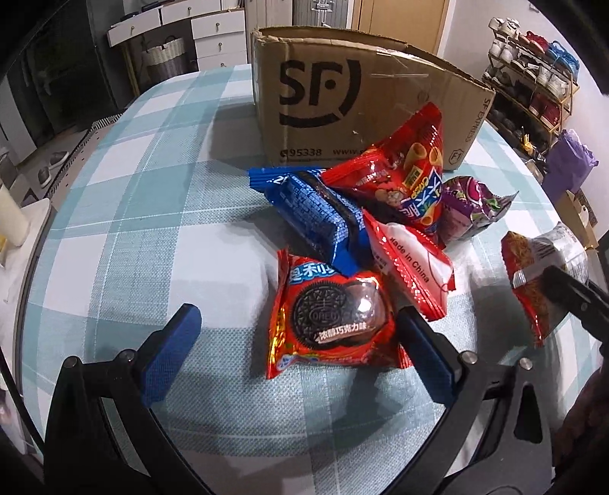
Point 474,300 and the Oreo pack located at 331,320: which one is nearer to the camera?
Oreo pack located at 331,320
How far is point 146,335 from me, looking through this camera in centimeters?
11.3
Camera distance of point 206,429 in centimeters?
8.7
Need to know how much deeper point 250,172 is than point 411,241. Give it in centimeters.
2.5
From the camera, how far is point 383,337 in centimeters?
9.9
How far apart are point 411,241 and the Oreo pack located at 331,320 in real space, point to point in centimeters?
5.3
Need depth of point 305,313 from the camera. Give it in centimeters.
9.9
